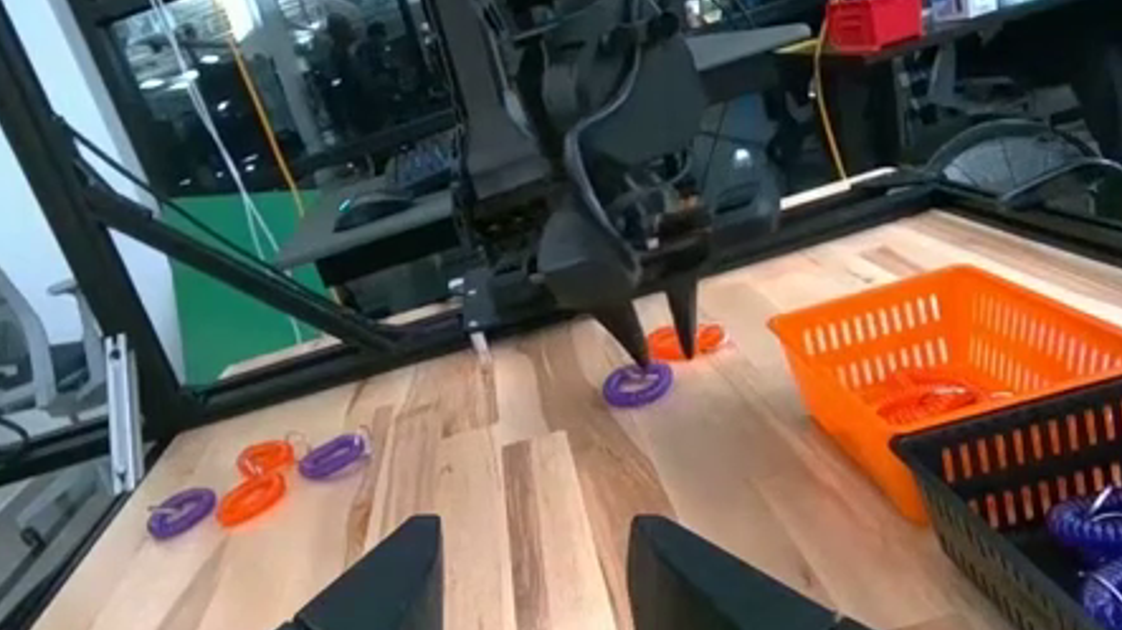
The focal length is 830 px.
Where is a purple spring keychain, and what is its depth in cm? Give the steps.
Location: (183, 509)
Opposite edges: (147, 529), (213, 496)
Apparent size = sqrt((213 - 147)**2 + (529 - 496)**2) = 74 px
Physical size ~ 5.0 cm
Distance = focal length * physical size / apparent size = 830 * 5.0 / 74 = 56.1 cm
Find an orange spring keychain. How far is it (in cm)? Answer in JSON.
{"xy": [712, 337], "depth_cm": 59.1}
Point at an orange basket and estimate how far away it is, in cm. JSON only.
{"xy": [958, 327], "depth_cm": 44.5}
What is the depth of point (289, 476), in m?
0.61
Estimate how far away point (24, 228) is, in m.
3.02
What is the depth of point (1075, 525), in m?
0.29
